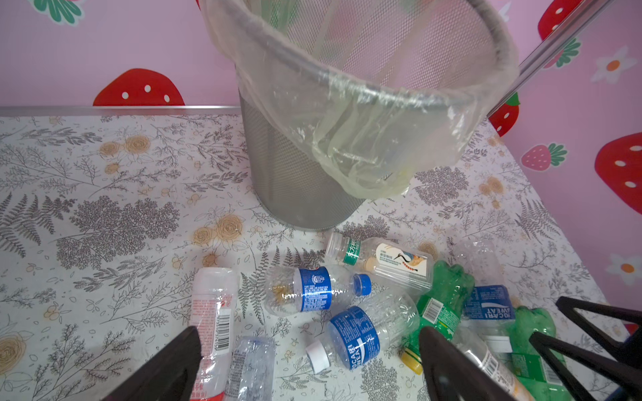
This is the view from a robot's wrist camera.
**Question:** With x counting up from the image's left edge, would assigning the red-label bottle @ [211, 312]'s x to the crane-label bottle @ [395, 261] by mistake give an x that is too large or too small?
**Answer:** Too small

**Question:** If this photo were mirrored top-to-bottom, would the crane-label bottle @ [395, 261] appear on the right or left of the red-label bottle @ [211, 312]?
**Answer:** Right

